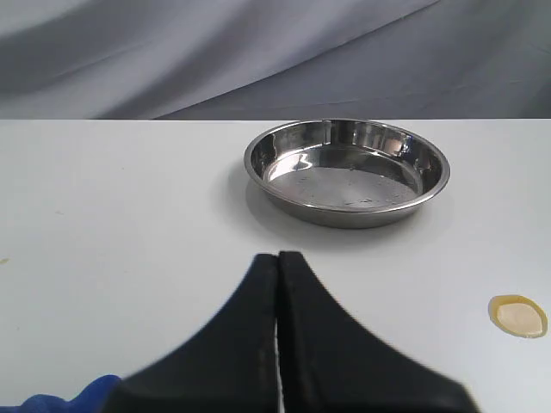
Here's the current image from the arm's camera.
Q: Is the spill at column 513, row 313 to the gripper's left or to its right?
A: Right!
